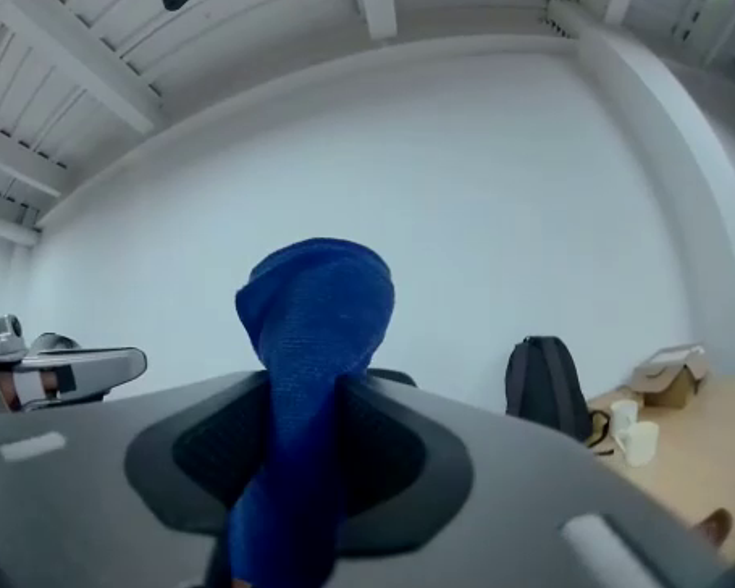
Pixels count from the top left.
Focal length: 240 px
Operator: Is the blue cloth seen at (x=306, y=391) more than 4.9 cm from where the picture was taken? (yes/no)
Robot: yes
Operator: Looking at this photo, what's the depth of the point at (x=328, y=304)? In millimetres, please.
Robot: 104 mm
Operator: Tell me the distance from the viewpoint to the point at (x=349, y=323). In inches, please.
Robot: 4.2 in
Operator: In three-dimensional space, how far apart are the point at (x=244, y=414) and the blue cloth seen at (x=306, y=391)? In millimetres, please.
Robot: 27 mm
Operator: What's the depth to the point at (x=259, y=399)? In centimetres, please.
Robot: 9.0 cm
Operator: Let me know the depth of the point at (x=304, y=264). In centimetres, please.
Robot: 10.3 cm
